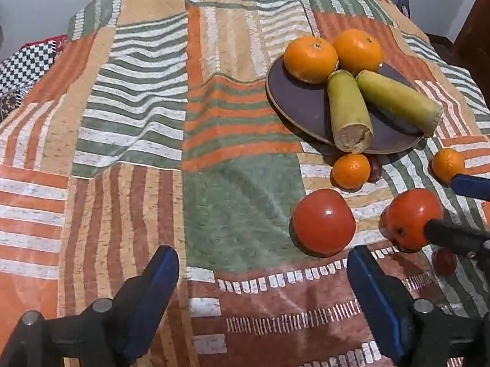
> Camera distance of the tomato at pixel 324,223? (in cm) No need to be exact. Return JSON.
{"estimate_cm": 18}
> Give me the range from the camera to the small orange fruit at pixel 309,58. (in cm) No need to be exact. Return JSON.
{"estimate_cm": 28}
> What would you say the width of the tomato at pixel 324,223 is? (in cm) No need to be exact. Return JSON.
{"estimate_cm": 4}
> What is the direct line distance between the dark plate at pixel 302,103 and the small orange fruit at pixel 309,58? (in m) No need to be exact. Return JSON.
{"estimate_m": 0.05}
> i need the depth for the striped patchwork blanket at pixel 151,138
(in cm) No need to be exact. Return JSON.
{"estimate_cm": 25}
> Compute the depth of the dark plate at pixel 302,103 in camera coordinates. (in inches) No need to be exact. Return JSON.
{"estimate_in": 11}
